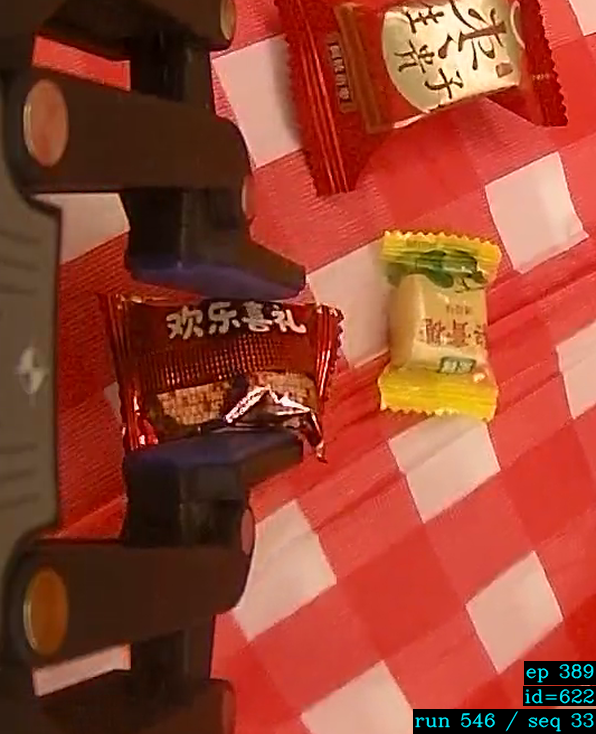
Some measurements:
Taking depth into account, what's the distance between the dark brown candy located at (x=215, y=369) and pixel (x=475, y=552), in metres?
Somewhere around 0.11m.
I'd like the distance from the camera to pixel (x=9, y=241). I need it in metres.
Close to 0.06m.
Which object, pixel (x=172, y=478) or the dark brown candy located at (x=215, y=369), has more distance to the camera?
The dark brown candy located at (x=215, y=369) is the farther one.
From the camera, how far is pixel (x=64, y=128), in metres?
Looks like 0.07m.
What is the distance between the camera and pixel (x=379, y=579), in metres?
It's 0.21m away.
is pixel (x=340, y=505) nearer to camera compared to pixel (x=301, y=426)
nope
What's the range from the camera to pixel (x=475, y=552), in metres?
0.22m.
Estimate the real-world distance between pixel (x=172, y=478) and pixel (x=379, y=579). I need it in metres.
Around 0.12m.
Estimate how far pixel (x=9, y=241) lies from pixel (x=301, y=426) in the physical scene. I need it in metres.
Approximately 0.09m.
